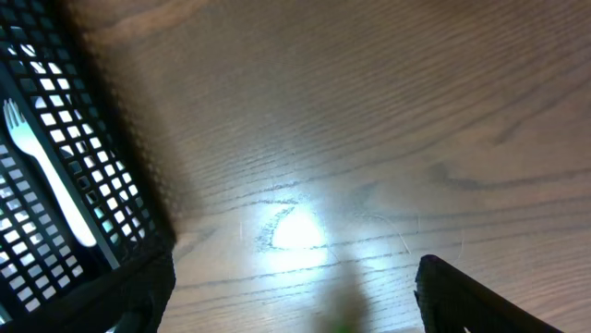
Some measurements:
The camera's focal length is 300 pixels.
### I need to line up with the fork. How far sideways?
248 millimetres to the left

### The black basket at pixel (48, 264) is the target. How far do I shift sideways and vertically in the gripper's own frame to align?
229 millimetres to the left, then 128 millimetres down

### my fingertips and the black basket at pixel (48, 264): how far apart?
298 millimetres

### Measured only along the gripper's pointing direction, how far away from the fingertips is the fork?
184 millimetres

